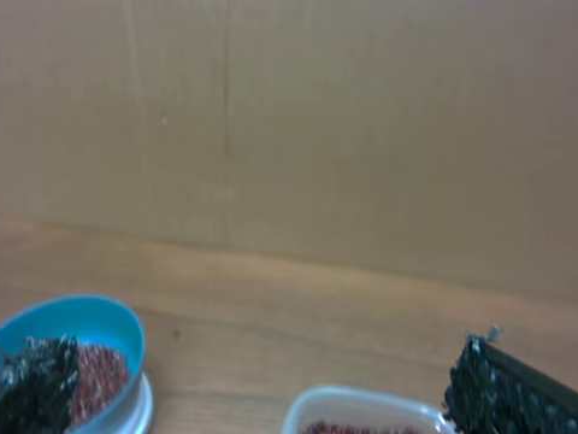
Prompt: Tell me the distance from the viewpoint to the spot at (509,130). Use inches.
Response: 19.9 inches

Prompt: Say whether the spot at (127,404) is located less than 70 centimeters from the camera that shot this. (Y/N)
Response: Y

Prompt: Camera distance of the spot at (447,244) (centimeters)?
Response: 60.2 centimeters

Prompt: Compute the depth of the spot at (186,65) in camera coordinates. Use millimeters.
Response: 527 millimeters

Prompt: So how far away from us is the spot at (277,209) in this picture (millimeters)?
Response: 620 millimeters

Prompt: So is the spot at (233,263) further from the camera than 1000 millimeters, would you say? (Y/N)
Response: N

